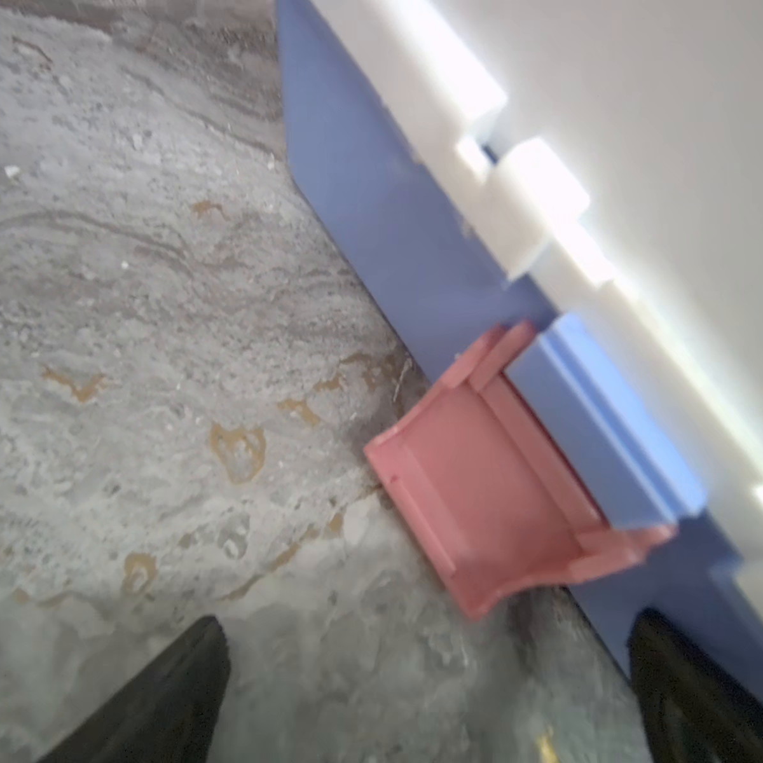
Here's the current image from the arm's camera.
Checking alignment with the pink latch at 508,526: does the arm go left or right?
Right.
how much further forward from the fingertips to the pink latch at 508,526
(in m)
0.012 meters.
